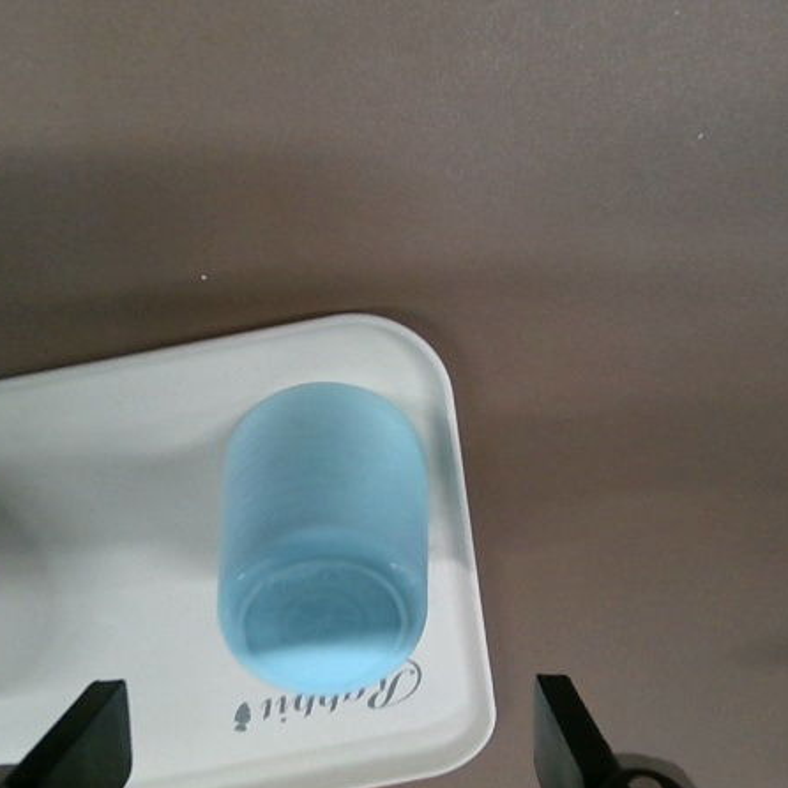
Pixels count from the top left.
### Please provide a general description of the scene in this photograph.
A translucent light blue cup rests on a pale tray with rounded corners, which bears decorative dark lettering. The tray lies on a plain brown surface and extends beyond the left side of the view. Two dark gripper fingers are visible at the lower edge.

### With a tolerance of 2 inches, is the gripper pointed at the cream tray seen at x=71, y=511? Return a boolean.
false

### To point the jaws dead-on at the cup seen at x=324, y=553, how much should they move horizontally and vertically in the gripper frame (inches)?
left 0.1 inches and up 1.3 inches

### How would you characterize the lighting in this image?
Dim and uneven, with soft shadows

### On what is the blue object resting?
The blue object is resting on a pale tray.

### Tell me how far into the scene the cream tray seen at x=71, y=511 sits, measured from the camera. [inches]
roughly 10.0 inches

